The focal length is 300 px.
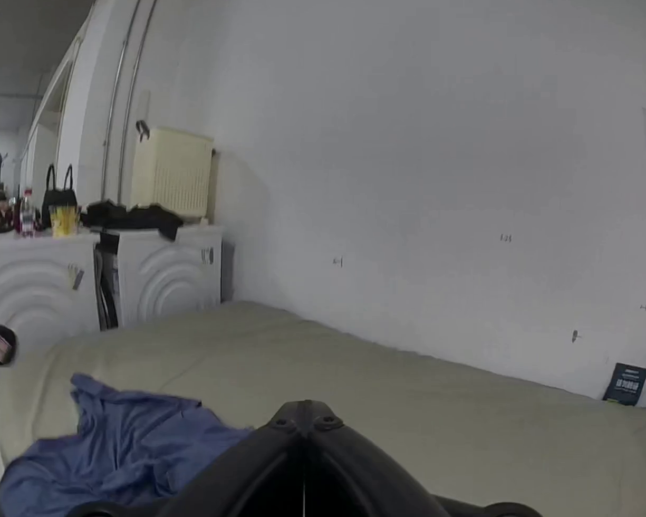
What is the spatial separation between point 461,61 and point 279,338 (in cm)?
125.9

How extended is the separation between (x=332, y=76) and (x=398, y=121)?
0.399 metres

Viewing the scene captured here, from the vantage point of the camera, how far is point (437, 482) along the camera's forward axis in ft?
1.408

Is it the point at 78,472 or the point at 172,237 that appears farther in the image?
the point at 172,237

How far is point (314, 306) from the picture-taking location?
1.349 m

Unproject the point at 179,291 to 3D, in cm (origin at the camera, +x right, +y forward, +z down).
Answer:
(-64.6, 123.6, 14.3)

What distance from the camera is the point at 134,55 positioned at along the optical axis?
4.909 feet

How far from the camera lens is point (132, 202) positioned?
1.343 meters

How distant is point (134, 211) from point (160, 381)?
81.8 centimetres

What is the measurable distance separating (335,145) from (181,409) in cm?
112.4

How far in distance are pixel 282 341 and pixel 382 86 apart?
1.078 m

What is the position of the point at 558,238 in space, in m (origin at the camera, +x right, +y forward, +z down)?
(0.808, 0.824, -0.083)

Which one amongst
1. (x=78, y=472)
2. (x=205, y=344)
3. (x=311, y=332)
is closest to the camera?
(x=78, y=472)

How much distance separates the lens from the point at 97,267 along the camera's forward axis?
2.994 feet

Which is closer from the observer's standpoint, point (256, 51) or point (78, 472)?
point (78, 472)

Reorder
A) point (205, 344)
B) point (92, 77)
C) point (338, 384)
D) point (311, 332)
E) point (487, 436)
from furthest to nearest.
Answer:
point (92, 77)
point (311, 332)
point (205, 344)
point (338, 384)
point (487, 436)

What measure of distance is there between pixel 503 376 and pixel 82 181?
7.760ft

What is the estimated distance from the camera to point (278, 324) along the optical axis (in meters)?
1.140

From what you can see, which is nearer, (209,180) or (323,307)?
(323,307)

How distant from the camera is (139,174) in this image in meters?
1.295

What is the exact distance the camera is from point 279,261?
4.701 feet

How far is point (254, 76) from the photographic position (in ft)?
4.712

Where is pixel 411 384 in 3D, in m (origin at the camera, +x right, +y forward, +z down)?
(0.260, 0.791, 0.360)
